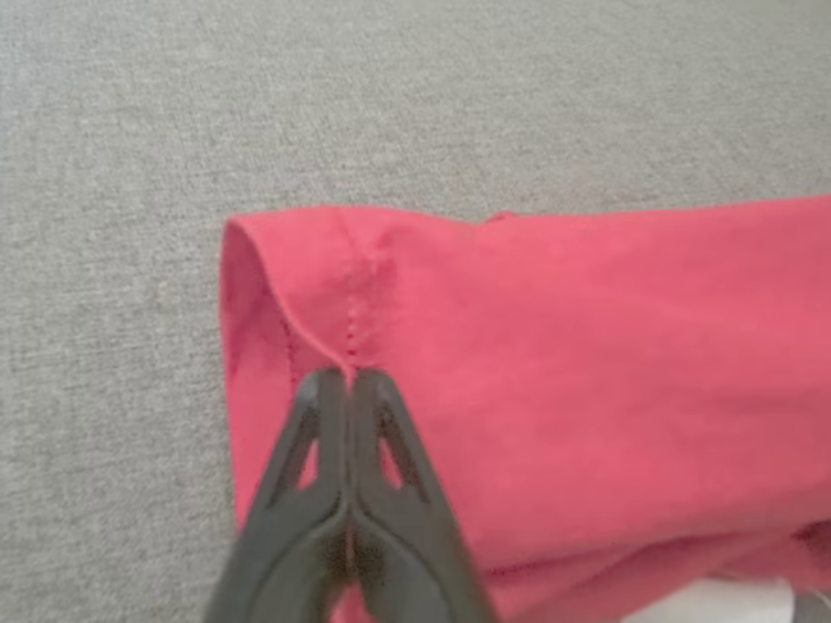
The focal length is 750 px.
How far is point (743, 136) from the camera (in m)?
0.229
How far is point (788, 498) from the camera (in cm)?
11.5
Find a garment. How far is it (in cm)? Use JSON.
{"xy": [755, 388], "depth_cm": 11.8}
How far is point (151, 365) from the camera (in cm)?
15.2
